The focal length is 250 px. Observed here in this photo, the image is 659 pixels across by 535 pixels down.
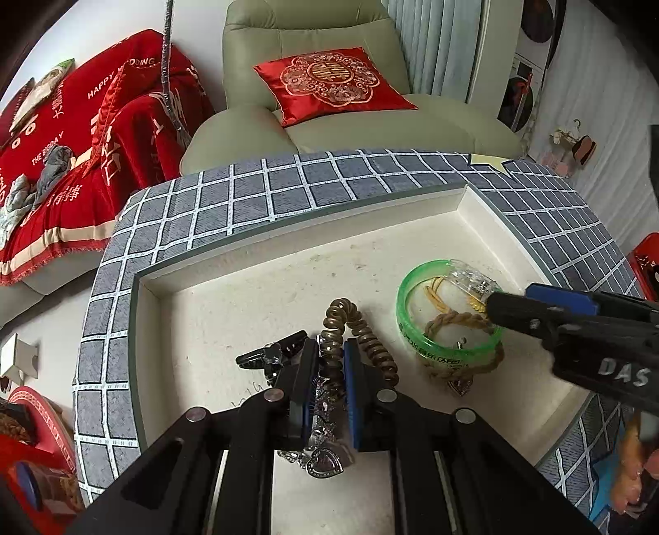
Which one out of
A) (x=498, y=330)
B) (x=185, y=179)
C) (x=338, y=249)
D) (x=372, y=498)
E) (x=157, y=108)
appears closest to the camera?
(x=372, y=498)

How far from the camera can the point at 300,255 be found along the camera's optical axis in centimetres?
18.8

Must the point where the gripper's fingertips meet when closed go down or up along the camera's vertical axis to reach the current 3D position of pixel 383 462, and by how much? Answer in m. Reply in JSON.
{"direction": "down", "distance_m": 0.063}

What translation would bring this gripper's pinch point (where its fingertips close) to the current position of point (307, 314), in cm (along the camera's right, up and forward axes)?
(-1.5, 1.4, 3.1)

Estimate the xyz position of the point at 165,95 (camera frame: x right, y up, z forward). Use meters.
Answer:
(-0.425, 0.476, 0.408)

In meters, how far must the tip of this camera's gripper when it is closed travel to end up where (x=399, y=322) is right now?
0.045

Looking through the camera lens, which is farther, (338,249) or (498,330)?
(338,249)

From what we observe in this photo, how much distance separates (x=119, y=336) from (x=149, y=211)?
150mm

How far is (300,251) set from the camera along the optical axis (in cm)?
19.0

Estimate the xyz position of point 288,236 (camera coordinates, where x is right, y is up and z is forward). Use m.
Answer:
(-0.031, 0.032, 0.176)

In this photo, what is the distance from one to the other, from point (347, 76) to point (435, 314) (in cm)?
78.0

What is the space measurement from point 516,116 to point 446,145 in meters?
1.124

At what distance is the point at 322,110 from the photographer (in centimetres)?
57.5

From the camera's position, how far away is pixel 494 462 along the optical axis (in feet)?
0.147

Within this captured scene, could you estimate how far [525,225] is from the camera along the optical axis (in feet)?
0.745

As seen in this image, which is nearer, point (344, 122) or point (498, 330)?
point (498, 330)

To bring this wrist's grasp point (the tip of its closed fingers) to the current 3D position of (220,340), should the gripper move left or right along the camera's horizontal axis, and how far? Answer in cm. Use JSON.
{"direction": "left", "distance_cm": 7.2}

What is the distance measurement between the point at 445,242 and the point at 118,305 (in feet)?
0.944

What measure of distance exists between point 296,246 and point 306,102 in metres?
0.608

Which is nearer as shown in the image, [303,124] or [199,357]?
[199,357]

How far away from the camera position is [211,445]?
5.9cm

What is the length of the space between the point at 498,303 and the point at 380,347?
0.070 metres

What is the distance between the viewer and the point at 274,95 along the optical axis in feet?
2.106

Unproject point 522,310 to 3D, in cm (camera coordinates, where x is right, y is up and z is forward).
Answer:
(9.5, -1.5, 10.1)

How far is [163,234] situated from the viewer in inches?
8.23

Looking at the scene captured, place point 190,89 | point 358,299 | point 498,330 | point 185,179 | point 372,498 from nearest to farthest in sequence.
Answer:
point 372,498, point 498,330, point 358,299, point 185,179, point 190,89

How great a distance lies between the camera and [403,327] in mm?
143
